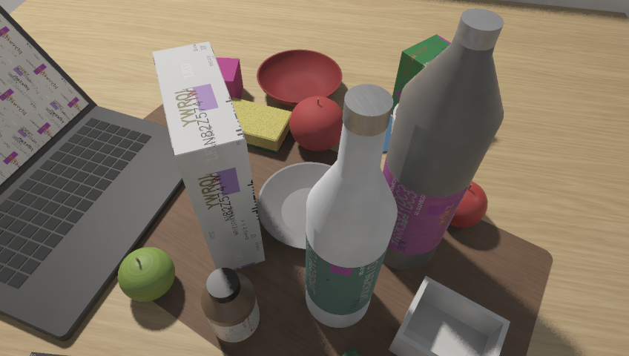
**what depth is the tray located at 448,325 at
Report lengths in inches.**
18.2

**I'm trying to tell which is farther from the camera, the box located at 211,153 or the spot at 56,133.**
spot at 56,133

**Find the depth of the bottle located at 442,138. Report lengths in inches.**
13.0

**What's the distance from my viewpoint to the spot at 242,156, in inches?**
14.0

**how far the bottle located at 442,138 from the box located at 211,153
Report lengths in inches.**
7.5

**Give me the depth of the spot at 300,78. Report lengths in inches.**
28.9

